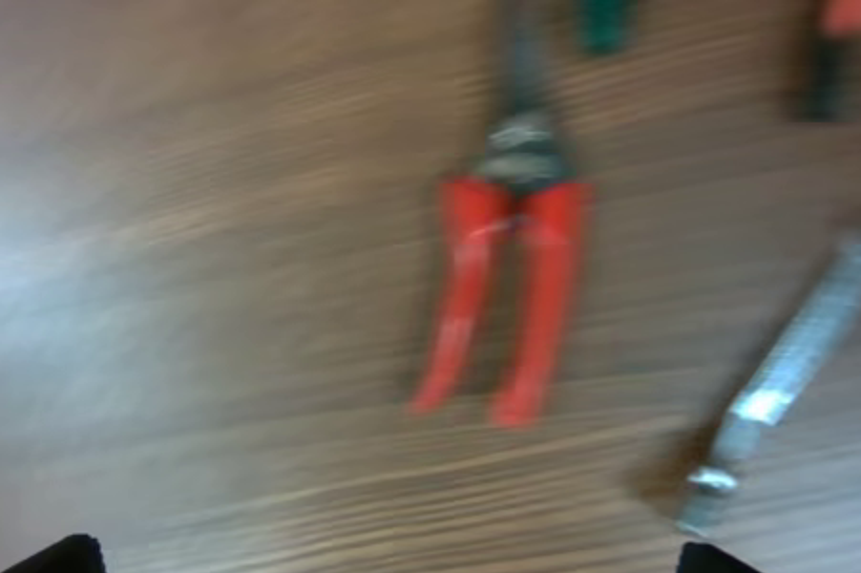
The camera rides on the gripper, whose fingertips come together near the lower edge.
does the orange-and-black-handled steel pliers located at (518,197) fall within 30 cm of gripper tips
Yes
